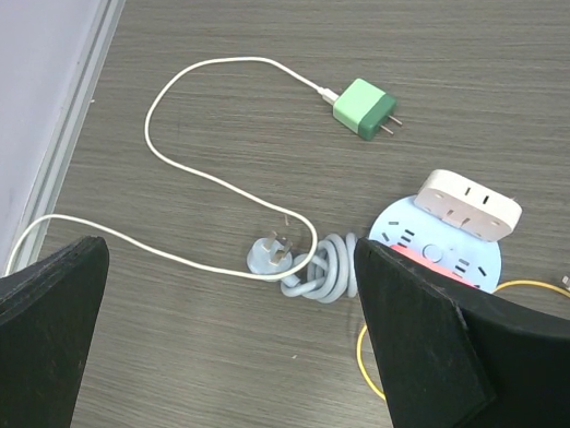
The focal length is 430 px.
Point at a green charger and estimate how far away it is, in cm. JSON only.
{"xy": [365, 109], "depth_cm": 38.8}
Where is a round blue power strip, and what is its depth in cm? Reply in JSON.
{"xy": [436, 248], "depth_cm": 33.4}
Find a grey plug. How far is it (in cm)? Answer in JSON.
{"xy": [274, 252], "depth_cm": 36.0}
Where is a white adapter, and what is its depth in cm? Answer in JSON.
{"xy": [468, 205], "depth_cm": 29.0}
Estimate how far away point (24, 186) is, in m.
0.496
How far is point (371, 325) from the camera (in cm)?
13.2
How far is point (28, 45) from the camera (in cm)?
47.4
